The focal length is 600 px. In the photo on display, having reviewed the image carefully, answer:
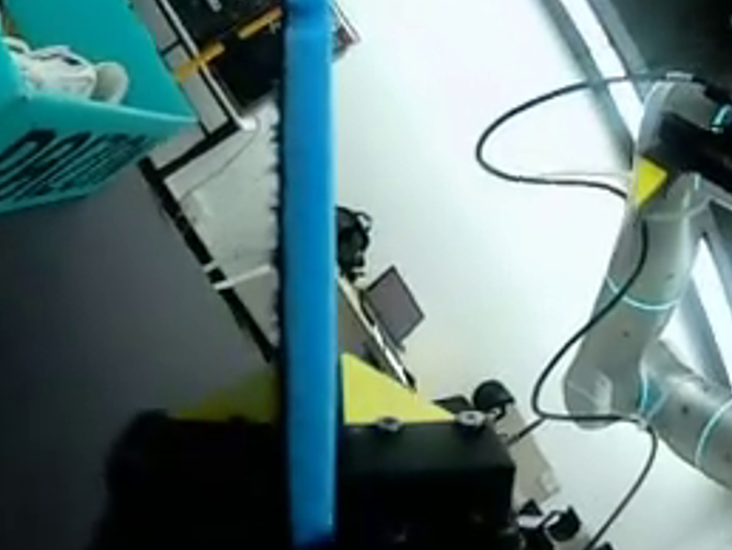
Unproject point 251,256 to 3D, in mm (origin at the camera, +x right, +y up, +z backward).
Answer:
(-629, 96, -3264)

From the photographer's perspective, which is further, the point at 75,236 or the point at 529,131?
the point at 529,131

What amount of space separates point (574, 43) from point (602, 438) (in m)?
2.517

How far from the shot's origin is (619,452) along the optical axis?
3.743 m

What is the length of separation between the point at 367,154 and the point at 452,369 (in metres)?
1.353

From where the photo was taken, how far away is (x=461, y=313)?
11.242 feet

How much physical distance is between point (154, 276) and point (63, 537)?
42.8 centimetres

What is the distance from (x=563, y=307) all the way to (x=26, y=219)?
336.7 cm

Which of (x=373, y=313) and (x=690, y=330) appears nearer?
(x=373, y=313)

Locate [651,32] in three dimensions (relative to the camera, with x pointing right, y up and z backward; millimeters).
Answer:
(1692, 1303, -2978)

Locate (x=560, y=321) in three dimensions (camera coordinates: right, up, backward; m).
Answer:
(1.172, -0.316, -3.503)

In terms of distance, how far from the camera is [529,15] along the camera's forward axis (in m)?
3.104

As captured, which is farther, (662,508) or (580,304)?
(662,508)

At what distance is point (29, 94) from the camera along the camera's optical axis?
25.6 centimetres

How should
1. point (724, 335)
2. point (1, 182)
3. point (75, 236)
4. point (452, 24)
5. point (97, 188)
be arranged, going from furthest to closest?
point (724, 335)
point (452, 24)
point (97, 188)
point (75, 236)
point (1, 182)

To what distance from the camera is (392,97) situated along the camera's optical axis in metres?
3.129

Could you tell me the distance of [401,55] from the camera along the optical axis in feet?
10.114

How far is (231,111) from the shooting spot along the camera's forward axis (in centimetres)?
258.0

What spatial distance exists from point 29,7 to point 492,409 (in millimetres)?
2225

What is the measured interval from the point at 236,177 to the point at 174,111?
2600 millimetres

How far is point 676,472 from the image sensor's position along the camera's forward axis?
12.614 feet

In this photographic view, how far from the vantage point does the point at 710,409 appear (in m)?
0.590

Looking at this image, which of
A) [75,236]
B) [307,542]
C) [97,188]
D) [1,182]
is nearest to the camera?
[307,542]
